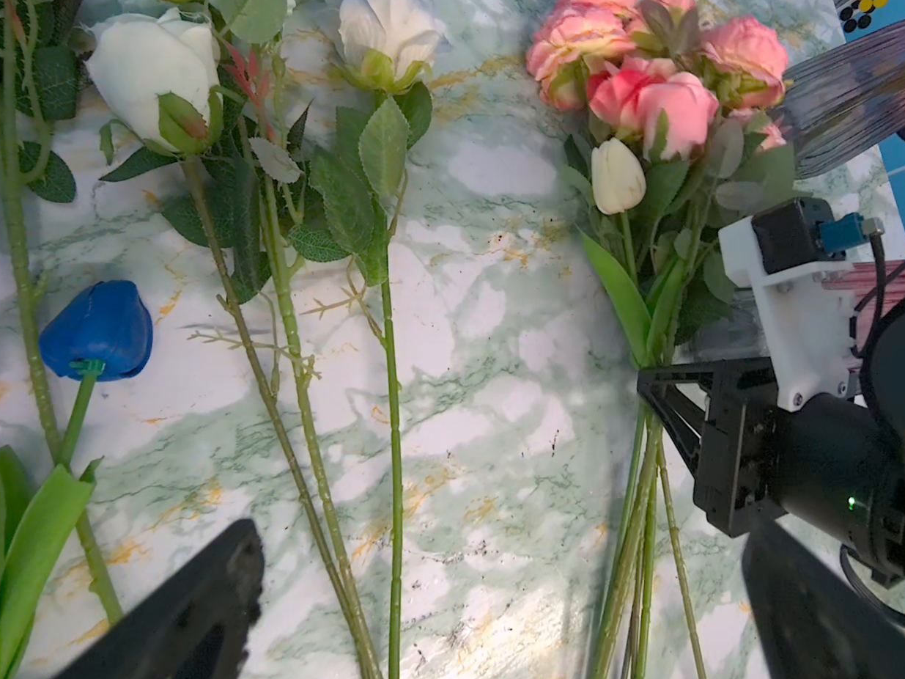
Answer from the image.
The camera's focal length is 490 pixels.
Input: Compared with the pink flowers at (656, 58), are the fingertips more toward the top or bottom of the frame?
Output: Bottom.
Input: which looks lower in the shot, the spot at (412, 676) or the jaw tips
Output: The spot at (412, 676).
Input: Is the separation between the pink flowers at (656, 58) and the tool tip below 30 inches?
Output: Yes.
